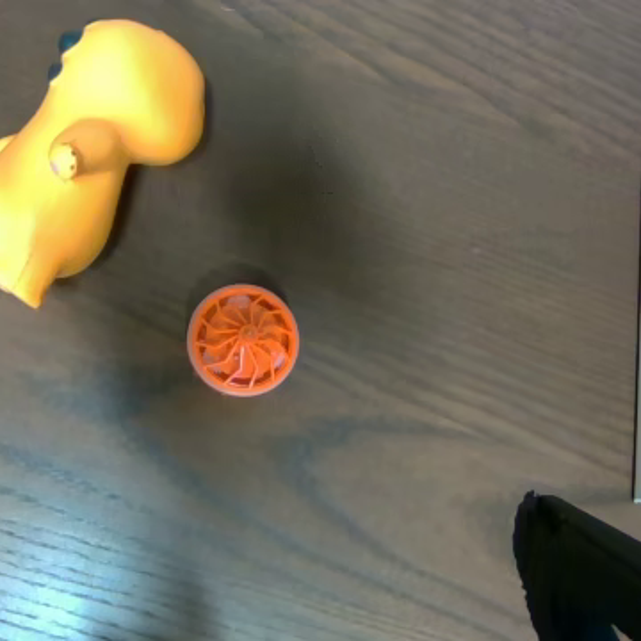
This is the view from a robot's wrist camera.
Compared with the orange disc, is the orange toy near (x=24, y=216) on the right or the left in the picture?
Left
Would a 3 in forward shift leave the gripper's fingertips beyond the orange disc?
No
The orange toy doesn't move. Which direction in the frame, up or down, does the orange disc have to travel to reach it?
Up
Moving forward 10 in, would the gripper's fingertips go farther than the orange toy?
Yes
